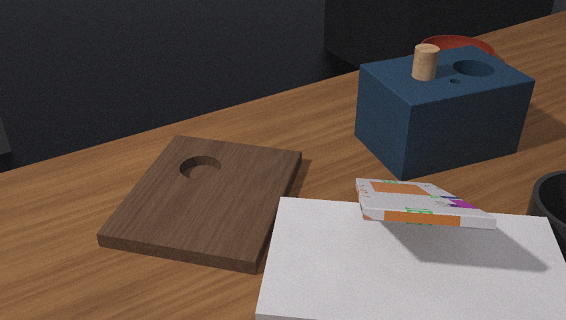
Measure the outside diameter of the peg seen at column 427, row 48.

13 mm

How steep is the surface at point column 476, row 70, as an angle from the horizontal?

90°

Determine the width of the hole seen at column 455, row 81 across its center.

6 mm

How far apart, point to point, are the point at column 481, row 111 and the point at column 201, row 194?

161 mm

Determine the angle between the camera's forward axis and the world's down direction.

56°

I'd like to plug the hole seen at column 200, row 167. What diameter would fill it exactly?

23 mm

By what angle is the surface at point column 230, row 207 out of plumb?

90°

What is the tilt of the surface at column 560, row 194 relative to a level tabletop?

89°

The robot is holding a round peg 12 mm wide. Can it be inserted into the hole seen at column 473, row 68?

yes

